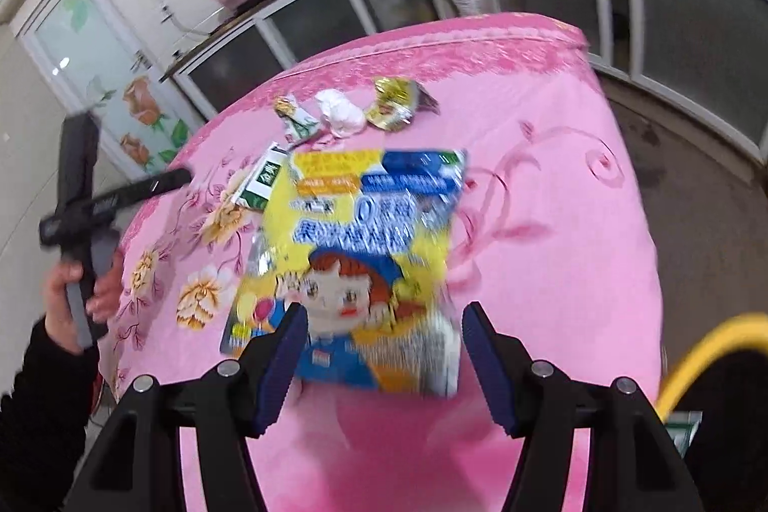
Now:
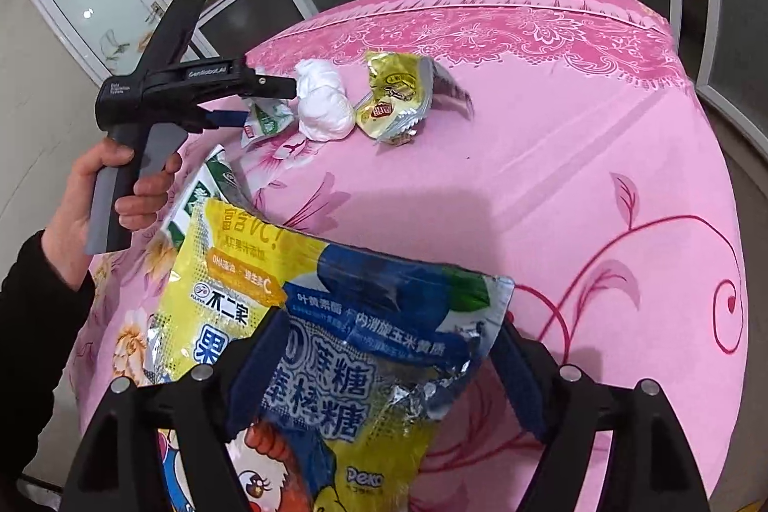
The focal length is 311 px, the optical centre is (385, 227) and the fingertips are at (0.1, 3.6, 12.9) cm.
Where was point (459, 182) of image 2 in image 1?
[435, 141]
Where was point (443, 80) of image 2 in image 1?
[423, 93]
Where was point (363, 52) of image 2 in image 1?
[361, 82]
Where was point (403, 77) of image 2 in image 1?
[398, 92]
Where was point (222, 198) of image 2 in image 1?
[303, 155]
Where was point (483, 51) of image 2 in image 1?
[441, 73]
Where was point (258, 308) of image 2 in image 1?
[342, 199]
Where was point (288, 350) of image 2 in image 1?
[364, 212]
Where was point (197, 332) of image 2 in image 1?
[296, 226]
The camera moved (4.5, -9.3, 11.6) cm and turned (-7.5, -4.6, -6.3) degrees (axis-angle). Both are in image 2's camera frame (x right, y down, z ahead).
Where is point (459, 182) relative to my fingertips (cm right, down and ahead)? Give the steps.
In image 1: (435, 141)
Lens distortion: too large to triangulate
Estimated depth ≈ 15.7 cm
Right of the camera = (x − centre x) × depth / focal length = (459 − 385) × 15.7 / 311 = 3.7 cm
Down from the camera = (y − centre y) × depth / focal length = (182 − 227) × 15.7 / 311 = -2.3 cm
From the fingertips = (right, down, depth) − fingertips = (3.7, -2.3, 15.7) − (0.1, 3.6, 12.9) = (3.6, -5.9, 2.8) cm
Would the fingertips close on that exact spot? no
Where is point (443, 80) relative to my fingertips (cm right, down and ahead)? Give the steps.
In image 1: (423, 93)
Lens distortion: too large to triangulate
Estimated depth ≈ 16.1 cm
Right of the camera ≈ 3.3 cm
Down from the camera ≈ -8.4 cm
From the fingertips = (right, down, depth) − fingertips = (3.3, -8.4, 16.1) − (0.1, 3.6, 12.9) = (3.2, -12.0, 3.2) cm
Would the fingertips close on that exact spot? no
